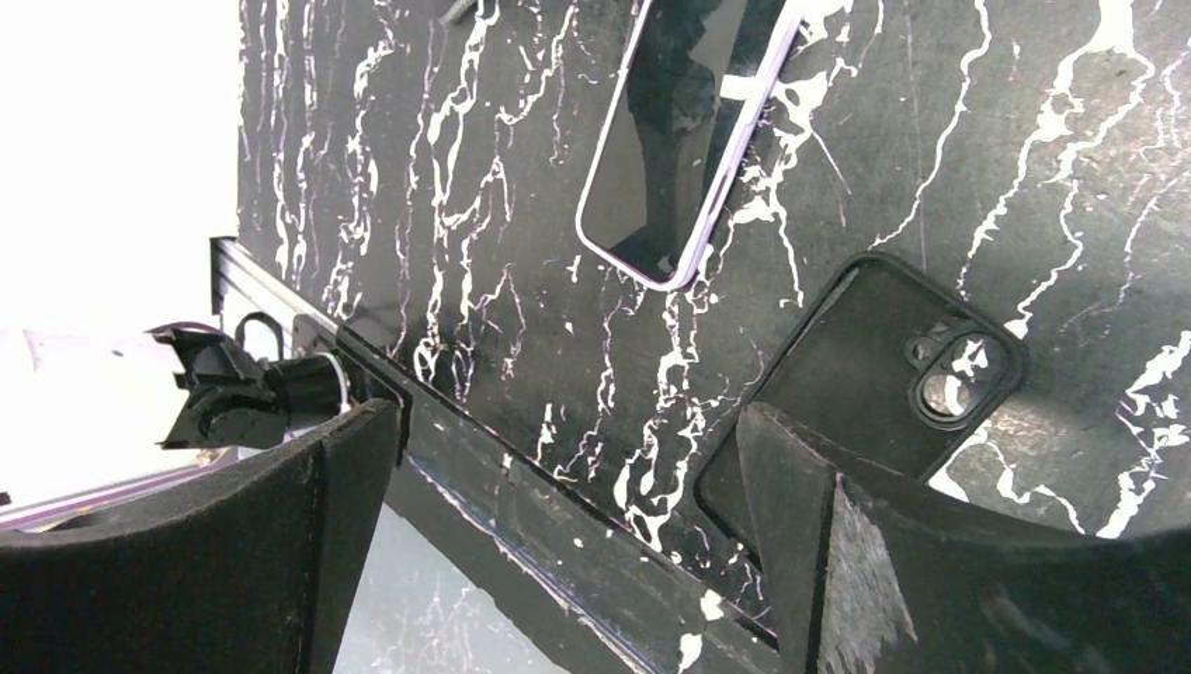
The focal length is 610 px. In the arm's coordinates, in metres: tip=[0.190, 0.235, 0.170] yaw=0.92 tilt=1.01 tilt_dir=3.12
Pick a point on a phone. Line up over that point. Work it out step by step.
Phone: pixel (708, 45)
Going straight down, the gripper lands at: (817, 351)
Offset right in the image: about -0.047 m
Offset up in the image: about 0.133 m
Image right, in the arm's axes = (cos(yaw), sin(yaw)) = (cos(0.92), sin(0.92)) = (0.606, 0.796)
Image up, in the arm's axes = (-sin(yaw), cos(yaw)) = (-0.796, 0.606)
Move = offset right * image right + offset up * image up = -0.047 * (0.606, 0.796) + 0.133 * (-0.796, 0.606) = (-0.134, 0.043) m
Goal = tip + move = (0.190, 0.235) + (-0.134, 0.043) = (0.056, 0.278) m
Length of the move = sqrt((-0.134)^2 + 0.043^2) = 0.141 m
Lined up before moving (within 0.02 m)? 0.141 >= 0.02, so no
